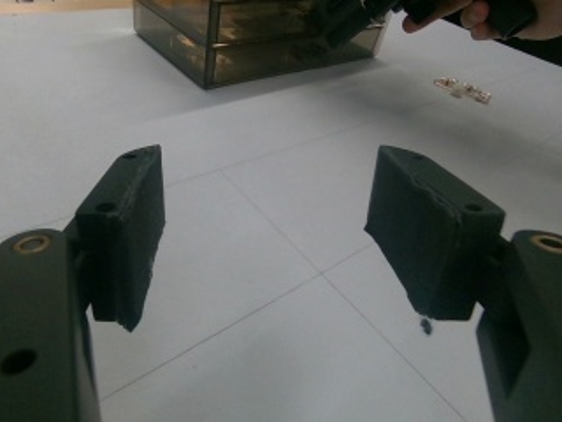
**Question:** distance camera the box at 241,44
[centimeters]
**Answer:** 30.3 centimeters

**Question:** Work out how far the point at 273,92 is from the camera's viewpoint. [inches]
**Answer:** 12.9 inches

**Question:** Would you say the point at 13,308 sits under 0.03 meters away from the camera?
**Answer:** no

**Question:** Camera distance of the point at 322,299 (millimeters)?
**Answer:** 180 millimeters

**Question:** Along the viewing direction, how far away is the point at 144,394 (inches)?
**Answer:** 5.1 inches

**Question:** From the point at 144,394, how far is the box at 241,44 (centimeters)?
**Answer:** 26.4 centimeters

